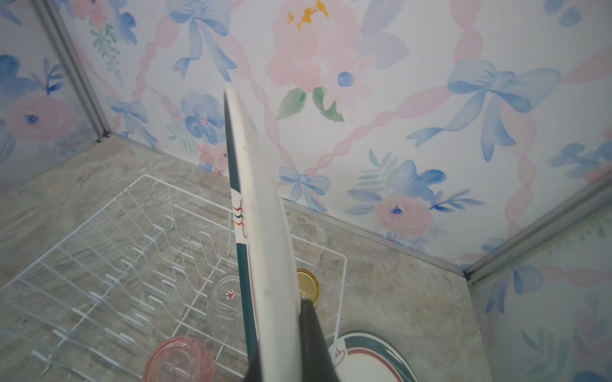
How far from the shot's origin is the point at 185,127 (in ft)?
2.025

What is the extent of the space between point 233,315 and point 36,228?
0.493 metres

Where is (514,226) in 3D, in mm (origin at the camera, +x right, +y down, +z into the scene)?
(501, 74, 476)

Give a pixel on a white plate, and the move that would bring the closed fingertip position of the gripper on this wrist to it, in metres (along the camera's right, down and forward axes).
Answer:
(261, 215), offset (-0.009, -0.042, -0.014)

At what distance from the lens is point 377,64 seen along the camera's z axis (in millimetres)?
387

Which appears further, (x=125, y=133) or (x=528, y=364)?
(x=125, y=133)

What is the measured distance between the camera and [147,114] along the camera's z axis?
24.98 inches

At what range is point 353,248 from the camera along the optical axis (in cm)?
55.5

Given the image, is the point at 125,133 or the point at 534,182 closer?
the point at 534,182

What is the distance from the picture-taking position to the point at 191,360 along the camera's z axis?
268 mm

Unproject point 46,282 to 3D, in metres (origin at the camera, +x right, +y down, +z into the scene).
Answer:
(-0.449, 0.159, 0.395)

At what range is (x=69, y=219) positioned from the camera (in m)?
0.483

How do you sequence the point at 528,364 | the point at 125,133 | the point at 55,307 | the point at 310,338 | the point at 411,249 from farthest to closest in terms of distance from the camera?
the point at 125,133, the point at 411,249, the point at 528,364, the point at 55,307, the point at 310,338

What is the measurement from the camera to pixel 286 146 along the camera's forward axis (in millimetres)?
550

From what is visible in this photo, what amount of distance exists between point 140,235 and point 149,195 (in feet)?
0.381

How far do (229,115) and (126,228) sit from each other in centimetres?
53.2

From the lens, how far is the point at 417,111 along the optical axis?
0.409 meters

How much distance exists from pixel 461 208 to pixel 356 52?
405mm
